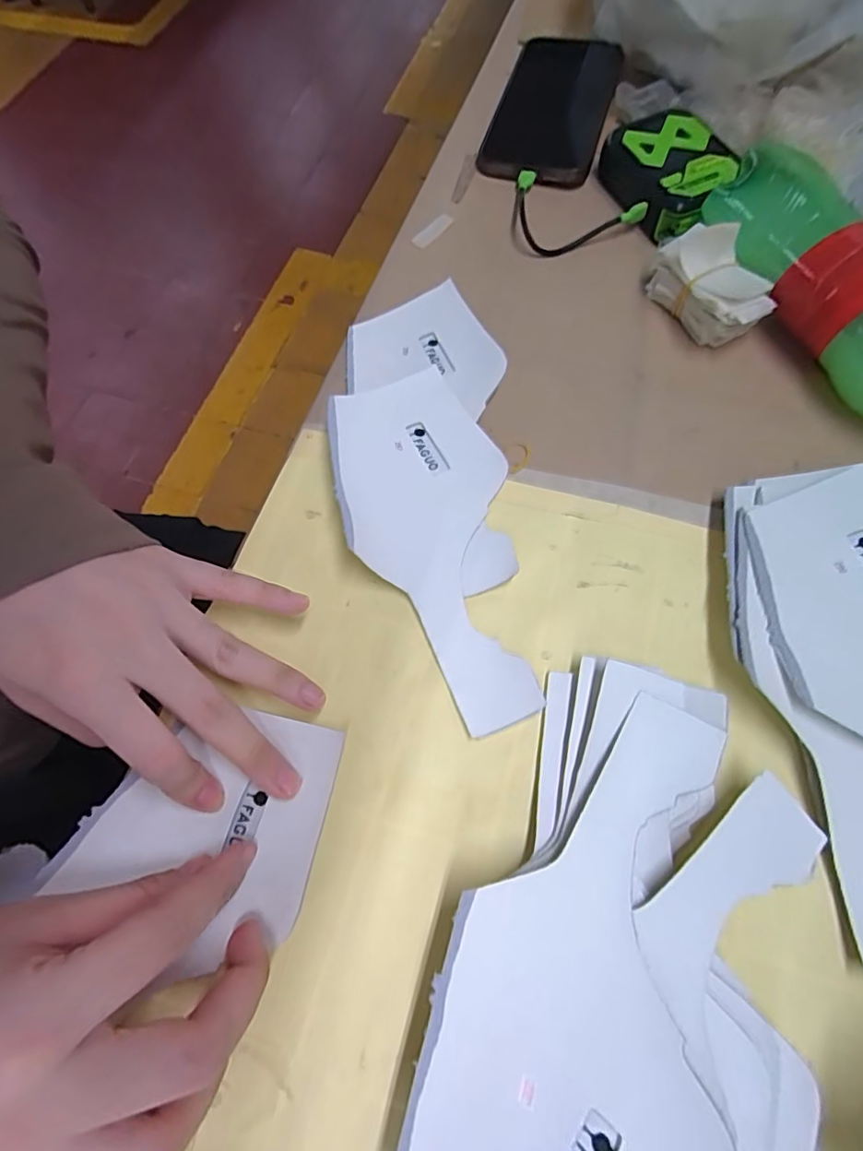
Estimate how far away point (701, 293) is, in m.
0.286
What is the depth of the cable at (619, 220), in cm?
35.6
